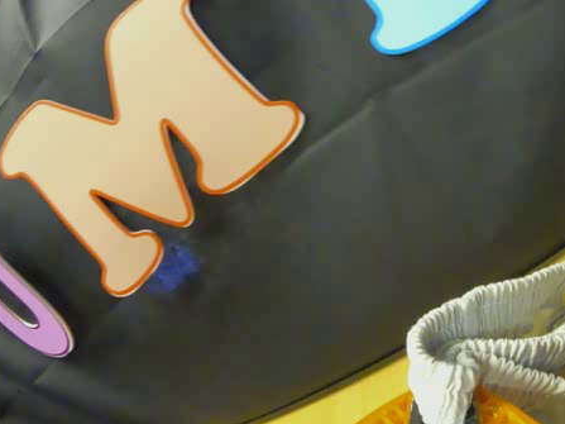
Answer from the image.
**Question:** What depth would a depth sensor at the camera report for point (561, 361)? [cm] Just the number.
**Answer:** 12.0

**Question:** Okay, point (218, 158) versus point (96, 287): which one's closer to the camera?
**Answer:** point (218, 158)

**Question:** Guess how far point (157, 144) is from the lens. [cm] Just the number.
**Answer:** 50.9

**Question:** depth of point (267, 236)
[cm] Just the number.
**Answer:** 51.8

**Question:** For the log: distance between point (96, 287) and point (402, 162)? [cm] Just the number.
**Answer:** 49.7

**Question:** Distance of point (402, 162) from the lens? [cm] Just the number.
**Answer:** 45.7

**Question:** What's the camera depth reading for point (346, 219)? [cm] Just the number.
**Answer:** 49.1

**Question:** I want to know how far point (346, 219) is from point (157, 144). [cm] Just the number.
**Answer:** 26.9

